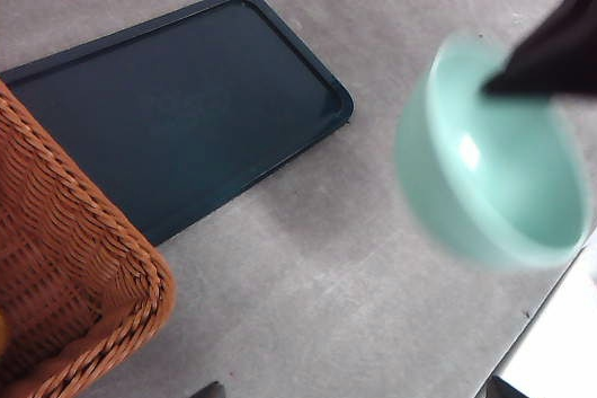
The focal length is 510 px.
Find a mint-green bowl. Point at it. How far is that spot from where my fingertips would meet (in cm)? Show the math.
Where the fingertips would meet: pixel (361, 394), depth ~ 12.3 cm
Mint-green bowl: pixel (492, 180), depth ~ 35.1 cm
Ahead = object depth - fingertip depth = 35.1 - 12.3 = 22.8 cm
Right of the fingertips ~ 9.2 cm
Down from the fingertips ~ -9.2 cm
Total distance = sqrt(ahead**2 + right**2 + down**2) = sqrt(22.8**2 + 9.2**2 + (-9.2)**2) = 26.3 cm
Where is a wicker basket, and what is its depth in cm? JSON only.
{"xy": [82, 286], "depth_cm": 32.3}
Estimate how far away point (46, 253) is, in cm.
32.4
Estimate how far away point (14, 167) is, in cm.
30.9
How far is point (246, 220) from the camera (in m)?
0.400
